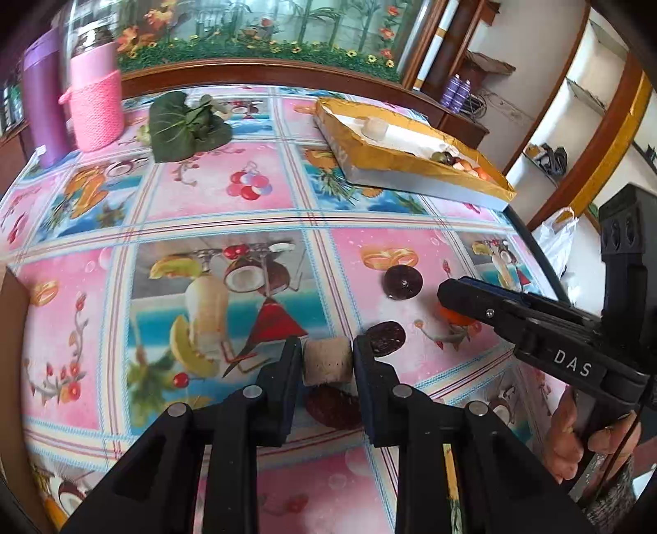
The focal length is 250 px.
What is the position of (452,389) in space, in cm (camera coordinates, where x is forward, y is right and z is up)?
(14.4, 8.4, -7.6)

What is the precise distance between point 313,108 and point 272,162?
0.640 ft

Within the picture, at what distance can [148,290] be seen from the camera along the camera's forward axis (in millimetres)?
129

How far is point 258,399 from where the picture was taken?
0.075m

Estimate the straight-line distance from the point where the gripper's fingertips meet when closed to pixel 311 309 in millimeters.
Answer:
28

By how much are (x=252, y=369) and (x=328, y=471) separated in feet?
0.224

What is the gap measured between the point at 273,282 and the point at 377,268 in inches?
3.06

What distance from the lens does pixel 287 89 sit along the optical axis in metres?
0.357

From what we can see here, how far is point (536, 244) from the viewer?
0.297 meters

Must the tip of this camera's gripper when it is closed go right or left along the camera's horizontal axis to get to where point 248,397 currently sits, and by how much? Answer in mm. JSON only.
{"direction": "left", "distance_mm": 26}

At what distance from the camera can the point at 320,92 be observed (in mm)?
377

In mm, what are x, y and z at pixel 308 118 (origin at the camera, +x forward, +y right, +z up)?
(328, -28, 239)

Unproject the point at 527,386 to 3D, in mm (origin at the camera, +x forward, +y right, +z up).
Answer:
(157, 179, -98)

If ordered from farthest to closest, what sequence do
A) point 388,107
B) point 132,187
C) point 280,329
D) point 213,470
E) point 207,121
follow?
point 388,107 > point 207,121 > point 132,187 > point 280,329 > point 213,470

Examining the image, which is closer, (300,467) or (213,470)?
(213,470)

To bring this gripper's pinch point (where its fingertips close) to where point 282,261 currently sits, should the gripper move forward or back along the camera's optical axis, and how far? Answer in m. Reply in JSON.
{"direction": "forward", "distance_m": 0.037}

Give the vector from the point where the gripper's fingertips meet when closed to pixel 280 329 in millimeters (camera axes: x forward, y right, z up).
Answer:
(10, -27, 5)

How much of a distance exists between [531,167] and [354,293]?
4.439 feet

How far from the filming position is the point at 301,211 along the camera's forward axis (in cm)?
20.0

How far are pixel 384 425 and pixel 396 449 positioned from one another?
7.3 cm

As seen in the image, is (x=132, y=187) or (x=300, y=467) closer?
(x=300, y=467)

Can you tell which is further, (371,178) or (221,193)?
(371,178)

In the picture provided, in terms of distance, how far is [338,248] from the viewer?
0.187 m

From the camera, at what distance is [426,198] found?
0.273 metres

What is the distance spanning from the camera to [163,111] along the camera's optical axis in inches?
6.84

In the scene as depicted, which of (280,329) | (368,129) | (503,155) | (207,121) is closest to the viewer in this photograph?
(280,329)

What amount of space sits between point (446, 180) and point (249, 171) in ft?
0.699
